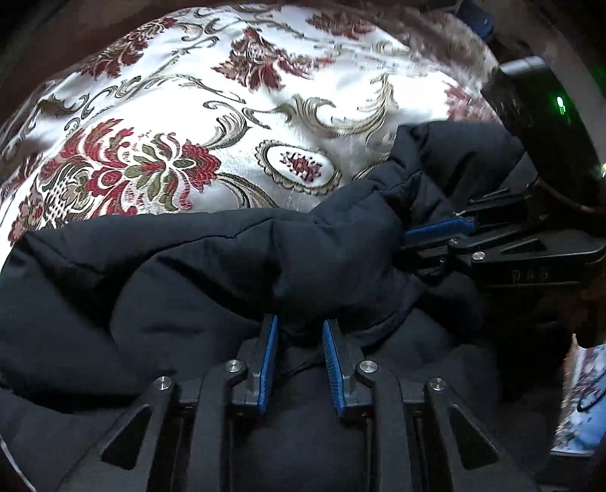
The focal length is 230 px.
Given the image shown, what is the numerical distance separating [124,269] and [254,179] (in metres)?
0.10

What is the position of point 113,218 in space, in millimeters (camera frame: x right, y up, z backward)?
(-77, 18, -72)

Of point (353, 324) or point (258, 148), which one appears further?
point (258, 148)

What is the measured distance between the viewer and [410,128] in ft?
0.51

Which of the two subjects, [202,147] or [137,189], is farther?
[202,147]

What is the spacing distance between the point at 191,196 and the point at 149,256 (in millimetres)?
59

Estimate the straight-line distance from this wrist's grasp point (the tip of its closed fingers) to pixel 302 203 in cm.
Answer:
8.2

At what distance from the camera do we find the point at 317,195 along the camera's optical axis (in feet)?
0.57

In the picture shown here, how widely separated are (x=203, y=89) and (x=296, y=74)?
103 millimetres

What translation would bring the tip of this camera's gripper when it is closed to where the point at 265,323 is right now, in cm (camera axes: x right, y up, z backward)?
(-1.4, 1.0, 3.8)

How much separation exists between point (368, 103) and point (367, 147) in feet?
0.19

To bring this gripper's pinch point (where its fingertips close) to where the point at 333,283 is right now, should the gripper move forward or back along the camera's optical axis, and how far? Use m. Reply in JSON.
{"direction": "back", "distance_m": 0.030}

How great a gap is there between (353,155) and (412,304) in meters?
0.12

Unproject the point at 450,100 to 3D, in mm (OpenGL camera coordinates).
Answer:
(167, 180, -171)

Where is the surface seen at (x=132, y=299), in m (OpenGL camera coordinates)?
(-0.064, -0.014, -0.072)

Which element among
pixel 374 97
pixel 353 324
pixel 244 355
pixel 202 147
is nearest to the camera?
pixel 244 355

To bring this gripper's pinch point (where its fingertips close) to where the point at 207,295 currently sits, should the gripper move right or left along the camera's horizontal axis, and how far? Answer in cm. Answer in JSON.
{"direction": "left", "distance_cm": 3.7}

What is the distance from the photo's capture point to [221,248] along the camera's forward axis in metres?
0.09

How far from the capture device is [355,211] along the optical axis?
121 mm

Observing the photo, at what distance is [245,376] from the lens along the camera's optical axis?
6.6cm

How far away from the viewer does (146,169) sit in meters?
0.12

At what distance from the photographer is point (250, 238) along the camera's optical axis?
0.09 meters

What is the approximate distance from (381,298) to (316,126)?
0.16 m

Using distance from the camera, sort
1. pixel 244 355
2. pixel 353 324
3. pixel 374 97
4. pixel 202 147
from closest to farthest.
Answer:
pixel 244 355 → pixel 353 324 → pixel 202 147 → pixel 374 97

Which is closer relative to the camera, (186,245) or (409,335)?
(186,245)

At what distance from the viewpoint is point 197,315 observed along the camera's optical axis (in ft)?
0.27

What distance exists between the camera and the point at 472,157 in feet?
0.43
